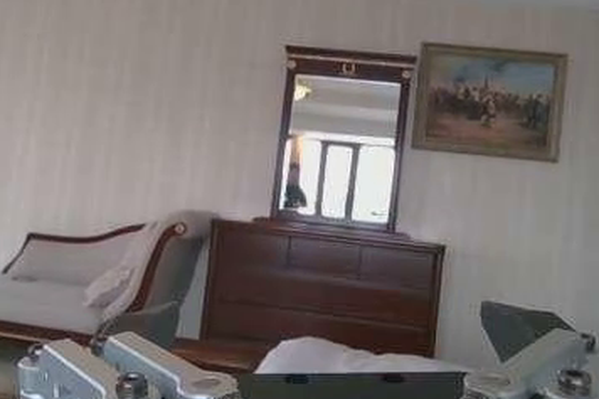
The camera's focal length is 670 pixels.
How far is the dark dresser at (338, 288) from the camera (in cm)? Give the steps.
Actual size ≈ 111.0 cm
Opposite edges: (208, 277), (437, 297)
Apparent size = √((437 − 208)² + (297 − 277)²) = 230 px
Depth = focal length × actual size / apparent size = 670 × 111.0 / 230 = 323.3 cm
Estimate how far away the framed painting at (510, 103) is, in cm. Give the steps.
Actual size ≈ 76.8 cm
Opposite edges: (418, 95), (560, 108)
Apparent size = √((560 − 418)² + (108 − 95)²) = 143 px
Depth = focal length × actual size / apparent size = 670 × 76.8 / 143 = 359.8 cm
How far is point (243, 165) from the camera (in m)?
3.736
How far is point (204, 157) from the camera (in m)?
3.761
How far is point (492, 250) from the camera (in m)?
3.567
